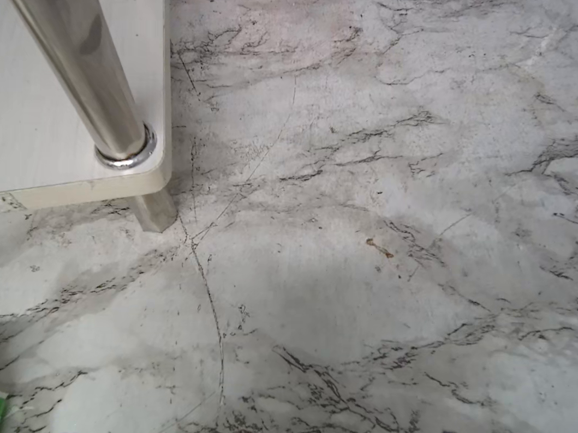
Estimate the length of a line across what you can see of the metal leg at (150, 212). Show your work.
Actual span ≈ 2.4 cm
Edges: (136, 217), (174, 206)
Span in pixels = √((174 - 136)² + (217 - 206)²) = 40 px
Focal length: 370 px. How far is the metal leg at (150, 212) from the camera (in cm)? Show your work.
Depth = focal length × actual span / span in pixels = 370 × 2.4 / 40 = 22.2 cm
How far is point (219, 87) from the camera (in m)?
0.298
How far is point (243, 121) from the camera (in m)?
0.281
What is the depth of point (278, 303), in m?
0.215
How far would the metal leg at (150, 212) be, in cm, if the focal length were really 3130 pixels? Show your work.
Depth = focal length × actual span / span in pixels = 3130 × 2.4 / 40 = 187.8 cm
